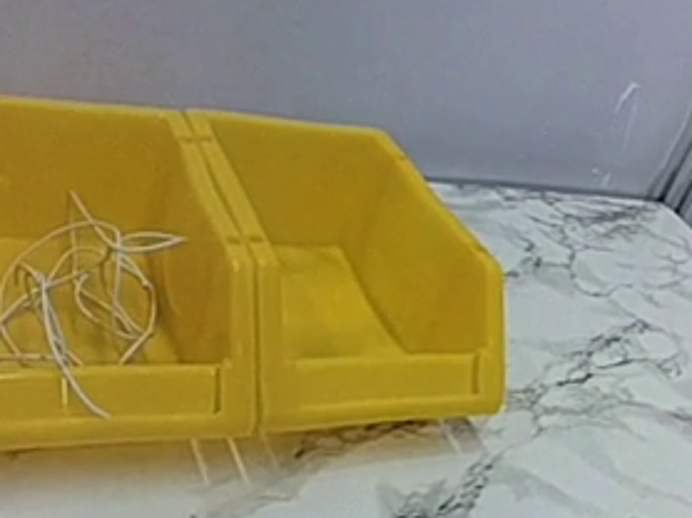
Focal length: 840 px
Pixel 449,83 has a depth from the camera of 62.9 centimeters.
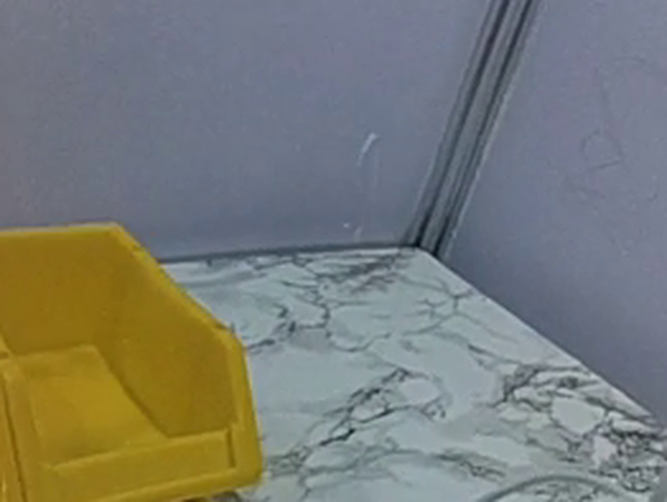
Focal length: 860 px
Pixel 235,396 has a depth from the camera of 40.0 centimeters.
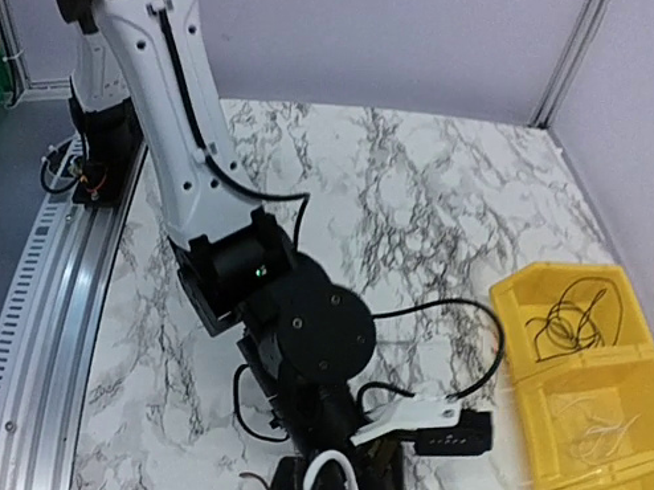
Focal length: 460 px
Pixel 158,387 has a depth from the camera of 41.3 centimeters.
